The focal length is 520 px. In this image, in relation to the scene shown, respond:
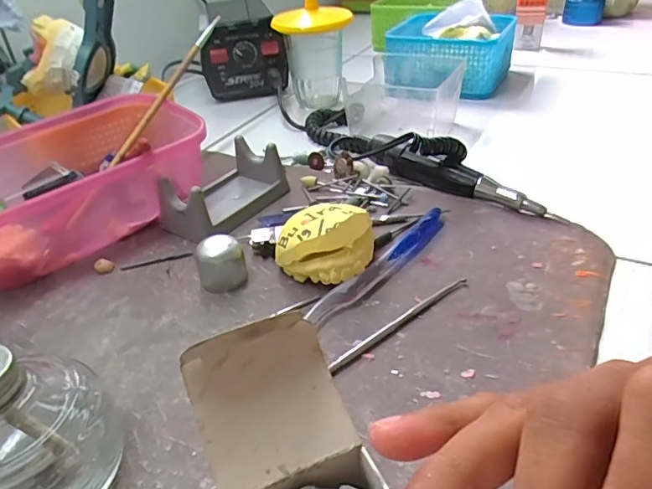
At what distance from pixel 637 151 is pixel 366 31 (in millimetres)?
482

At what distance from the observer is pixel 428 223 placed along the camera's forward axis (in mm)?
363

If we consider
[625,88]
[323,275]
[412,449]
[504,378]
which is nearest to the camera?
[412,449]

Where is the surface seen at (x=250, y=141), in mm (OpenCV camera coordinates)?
(-86, -119, 593)

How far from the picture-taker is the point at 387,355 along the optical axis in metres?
0.273

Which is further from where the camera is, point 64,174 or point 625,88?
point 625,88

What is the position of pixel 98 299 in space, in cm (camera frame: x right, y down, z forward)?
(-14.6, 3.5, 33.1)

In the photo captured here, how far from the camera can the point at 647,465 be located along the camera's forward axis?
0.096 m

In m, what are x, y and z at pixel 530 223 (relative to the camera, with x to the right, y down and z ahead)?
(0.145, -0.015, 0.366)

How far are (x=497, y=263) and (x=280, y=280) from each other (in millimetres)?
140

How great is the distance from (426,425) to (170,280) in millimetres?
243

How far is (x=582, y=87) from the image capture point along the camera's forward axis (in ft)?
2.094

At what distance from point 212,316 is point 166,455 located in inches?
3.64

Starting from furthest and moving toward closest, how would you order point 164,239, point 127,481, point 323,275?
point 164,239
point 323,275
point 127,481

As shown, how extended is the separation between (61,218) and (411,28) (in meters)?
0.518

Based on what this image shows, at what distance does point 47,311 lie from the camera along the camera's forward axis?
324mm

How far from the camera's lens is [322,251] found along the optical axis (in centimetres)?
30.9

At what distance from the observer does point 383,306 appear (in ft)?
0.999

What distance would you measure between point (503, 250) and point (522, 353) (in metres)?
0.093

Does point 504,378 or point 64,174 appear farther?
point 64,174

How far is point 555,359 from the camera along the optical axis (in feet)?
0.865

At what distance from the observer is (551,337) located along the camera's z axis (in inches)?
10.85

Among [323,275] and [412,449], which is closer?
[412,449]
